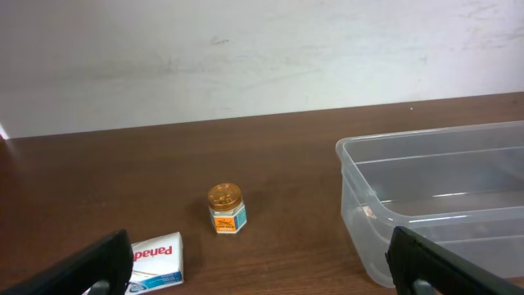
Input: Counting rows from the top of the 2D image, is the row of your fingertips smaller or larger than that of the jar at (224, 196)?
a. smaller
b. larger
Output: b
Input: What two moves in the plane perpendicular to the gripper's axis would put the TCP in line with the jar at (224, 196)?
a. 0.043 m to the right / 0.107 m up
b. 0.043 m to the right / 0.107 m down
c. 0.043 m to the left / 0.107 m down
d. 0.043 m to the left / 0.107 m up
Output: c
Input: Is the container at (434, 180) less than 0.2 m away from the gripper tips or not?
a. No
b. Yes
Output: a
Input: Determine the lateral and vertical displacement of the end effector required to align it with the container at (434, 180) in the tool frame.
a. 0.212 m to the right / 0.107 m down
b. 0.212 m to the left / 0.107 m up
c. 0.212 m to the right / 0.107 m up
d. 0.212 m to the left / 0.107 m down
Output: a
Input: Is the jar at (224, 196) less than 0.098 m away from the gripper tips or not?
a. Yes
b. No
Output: b
